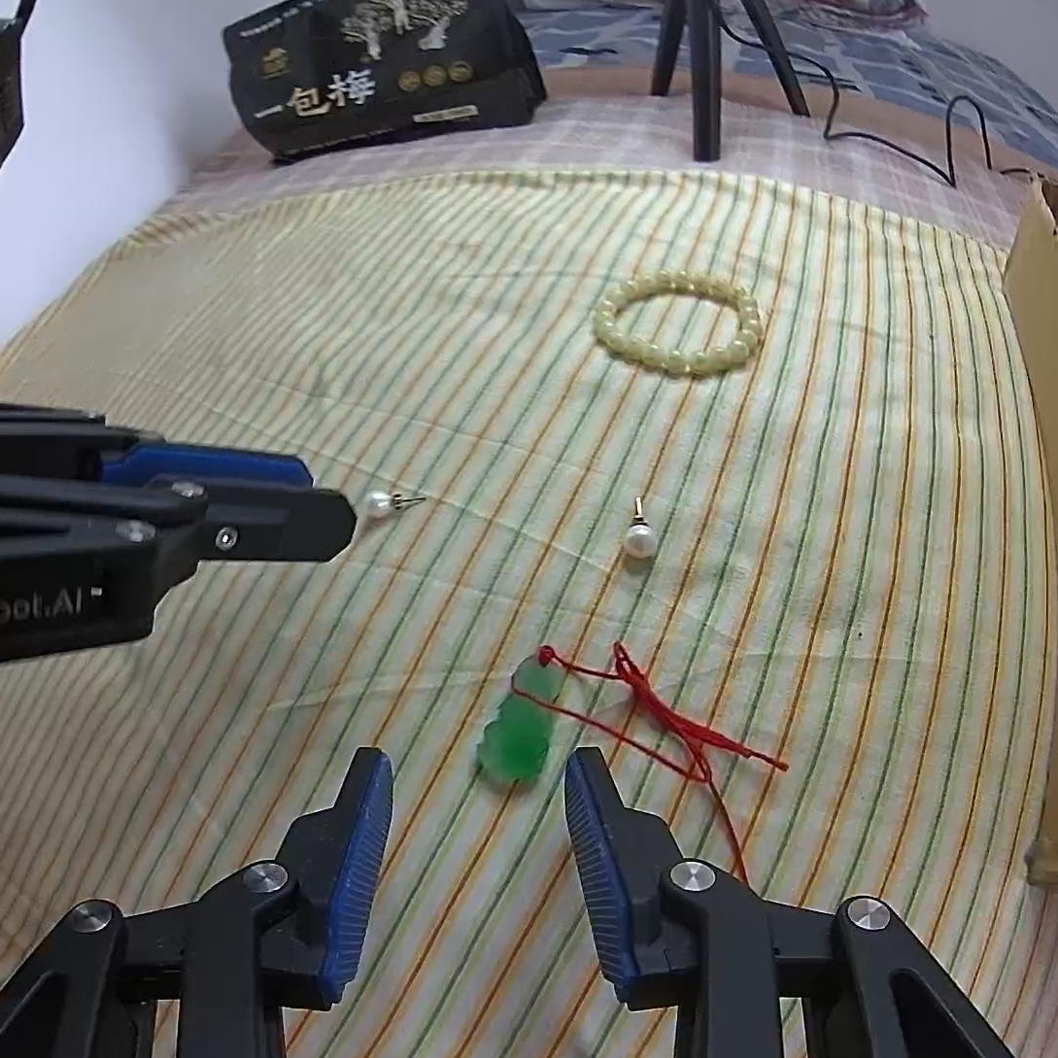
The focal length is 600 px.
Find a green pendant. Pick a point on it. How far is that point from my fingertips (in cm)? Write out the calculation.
Where the fingertips would meet: pixel (484, 775), depth ≈ 12.9 cm
Green pendant: pixel (514, 741), depth ≈ 14.0 cm
Ahead = object depth − fingertip depth = 14.0 − 12.9 = 1.1 cm
Right of the fingertips ≈ 0.7 cm
Down from the fingertips ≈ -0.5 cm
Straight-line distance = √(ahead² + right² + down²) = √(1.1² + 0.7² + (-0.5)²) = 1.4 cm
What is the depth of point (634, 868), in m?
0.080
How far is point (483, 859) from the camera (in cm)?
13.2
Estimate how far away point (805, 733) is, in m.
0.124
